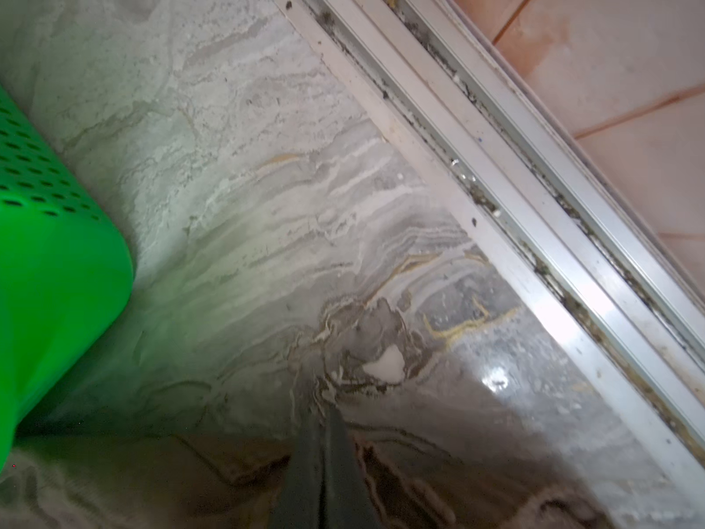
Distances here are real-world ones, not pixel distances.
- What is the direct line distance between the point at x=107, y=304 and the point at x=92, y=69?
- Roughly 4.6 in
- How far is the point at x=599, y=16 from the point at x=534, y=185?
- Roughly 3.1 in
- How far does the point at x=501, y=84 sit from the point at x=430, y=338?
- Roughly 5.5 in
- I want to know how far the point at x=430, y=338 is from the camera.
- Roughly 6.1 in
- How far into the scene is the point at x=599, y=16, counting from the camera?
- Roughly 4.9 in
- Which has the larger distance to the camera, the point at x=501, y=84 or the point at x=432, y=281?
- The point at x=501, y=84
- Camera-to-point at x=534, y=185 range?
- Roughly 7.3 in
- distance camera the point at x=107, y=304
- Roughly 5.3 in
